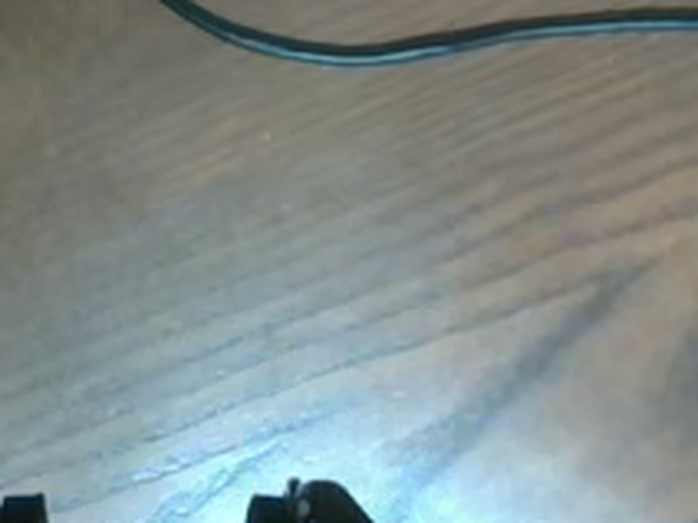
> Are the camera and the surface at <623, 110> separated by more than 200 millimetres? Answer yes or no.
Yes.
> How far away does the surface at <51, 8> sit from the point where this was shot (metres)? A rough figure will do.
Around 0.28 metres.
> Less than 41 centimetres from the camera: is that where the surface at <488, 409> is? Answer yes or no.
Yes.
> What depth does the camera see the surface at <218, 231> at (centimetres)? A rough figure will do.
Around 29 centimetres.
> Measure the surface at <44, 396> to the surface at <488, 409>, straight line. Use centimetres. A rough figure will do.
Around 12 centimetres.
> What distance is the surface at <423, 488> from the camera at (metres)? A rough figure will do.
Around 0.31 metres.
